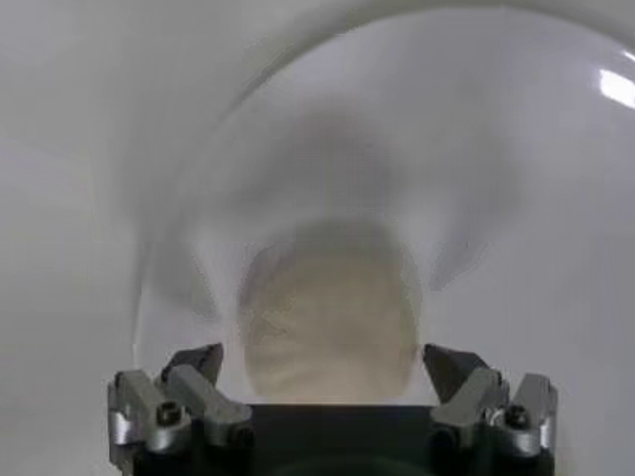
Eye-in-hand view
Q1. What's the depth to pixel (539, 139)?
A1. The camera sees pixel (539, 139) at a depth of 0.264 metres.

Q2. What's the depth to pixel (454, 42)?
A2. The camera sees pixel (454, 42) at a depth of 0.250 metres.

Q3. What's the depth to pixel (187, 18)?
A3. The camera sees pixel (187, 18) at a depth of 0.251 metres.

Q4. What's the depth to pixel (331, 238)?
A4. The camera sees pixel (331, 238) at a depth of 0.255 metres.

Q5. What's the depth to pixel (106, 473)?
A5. The camera sees pixel (106, 473) at a depth of 0.251 metres.

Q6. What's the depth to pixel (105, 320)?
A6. The camera sees pixel (105, 320) at a depth of 0.250 metres.

